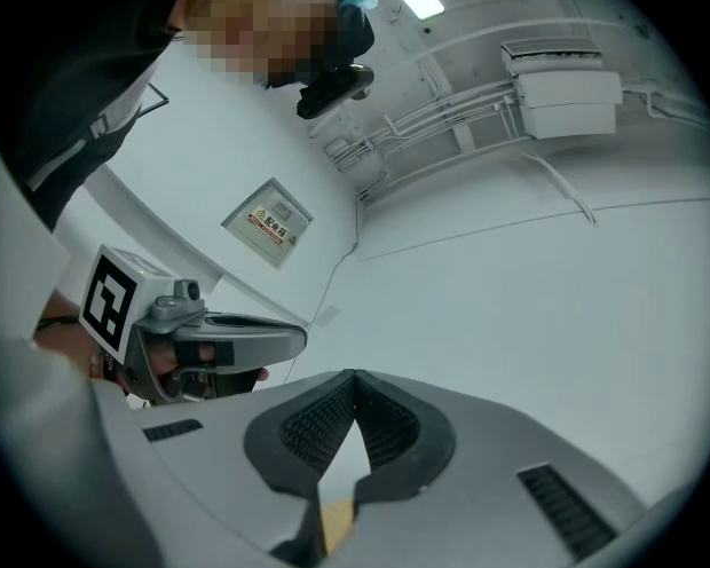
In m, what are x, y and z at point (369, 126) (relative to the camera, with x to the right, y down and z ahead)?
(0.129, -1.454, 1.264)

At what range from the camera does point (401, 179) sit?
1.54 m

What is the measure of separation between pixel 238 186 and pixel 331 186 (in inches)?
34.75

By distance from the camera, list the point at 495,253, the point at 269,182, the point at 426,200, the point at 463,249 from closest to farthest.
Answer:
the point at 495,253, the point at 463,249, the point at 269,182, the point at 426,200

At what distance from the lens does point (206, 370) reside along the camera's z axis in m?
0.10

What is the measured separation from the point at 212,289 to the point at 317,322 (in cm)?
72.6

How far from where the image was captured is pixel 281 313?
1078 millimetres

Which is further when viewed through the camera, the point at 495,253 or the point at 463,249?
the point at 463,249

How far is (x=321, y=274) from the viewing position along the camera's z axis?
132.1cm

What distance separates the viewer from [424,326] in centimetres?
81.5

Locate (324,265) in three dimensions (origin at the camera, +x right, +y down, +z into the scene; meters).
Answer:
(-0.242, -0.150, 1.360)

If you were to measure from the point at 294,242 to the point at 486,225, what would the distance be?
129.3 cm

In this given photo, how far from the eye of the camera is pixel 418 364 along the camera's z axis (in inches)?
28.64

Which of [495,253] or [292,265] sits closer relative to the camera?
[495,253]

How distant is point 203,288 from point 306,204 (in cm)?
96.6

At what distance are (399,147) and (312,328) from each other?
177.5cm

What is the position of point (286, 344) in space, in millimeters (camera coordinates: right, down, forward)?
(-59, 53, 141)

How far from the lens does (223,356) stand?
10.5 cm

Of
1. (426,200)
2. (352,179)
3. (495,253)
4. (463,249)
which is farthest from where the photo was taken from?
(352,179)

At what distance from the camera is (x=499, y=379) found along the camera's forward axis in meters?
0.49

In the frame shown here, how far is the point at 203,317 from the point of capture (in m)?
0.13

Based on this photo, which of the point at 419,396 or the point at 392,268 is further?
the point at 392,268

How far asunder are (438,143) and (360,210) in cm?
105.2
